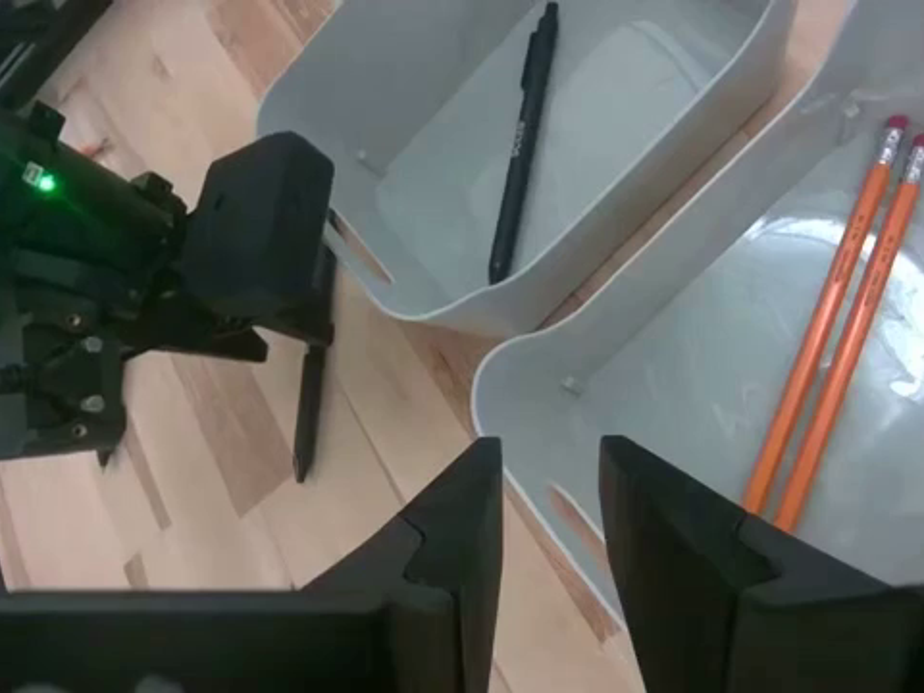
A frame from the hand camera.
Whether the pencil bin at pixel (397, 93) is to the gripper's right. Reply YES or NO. NO
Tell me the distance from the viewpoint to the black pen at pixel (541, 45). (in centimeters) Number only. 30.0
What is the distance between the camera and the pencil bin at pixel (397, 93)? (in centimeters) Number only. 30.0
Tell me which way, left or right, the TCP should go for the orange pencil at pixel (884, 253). right
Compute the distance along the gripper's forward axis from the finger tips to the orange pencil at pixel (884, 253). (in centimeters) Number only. 12.7
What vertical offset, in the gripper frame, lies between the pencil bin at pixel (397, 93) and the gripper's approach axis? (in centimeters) 6.6 up
